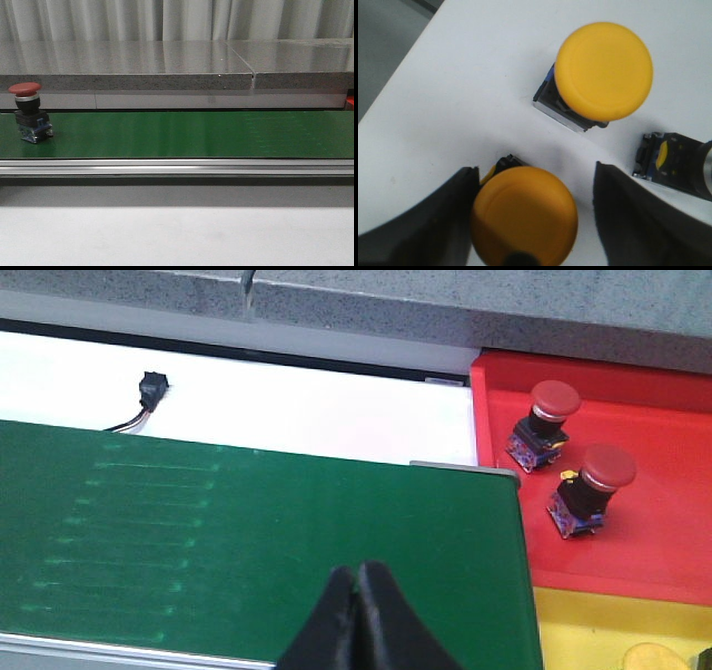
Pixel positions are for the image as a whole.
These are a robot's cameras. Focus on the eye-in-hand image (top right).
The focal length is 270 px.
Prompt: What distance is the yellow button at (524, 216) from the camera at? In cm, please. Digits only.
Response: 9.4

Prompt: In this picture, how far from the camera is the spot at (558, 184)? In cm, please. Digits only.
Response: 9.8

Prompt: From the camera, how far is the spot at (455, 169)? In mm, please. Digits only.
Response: 167

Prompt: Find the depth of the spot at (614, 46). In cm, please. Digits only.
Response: 10.3

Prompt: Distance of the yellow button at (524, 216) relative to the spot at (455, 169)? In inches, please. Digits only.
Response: 3.3

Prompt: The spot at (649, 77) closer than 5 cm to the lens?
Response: no

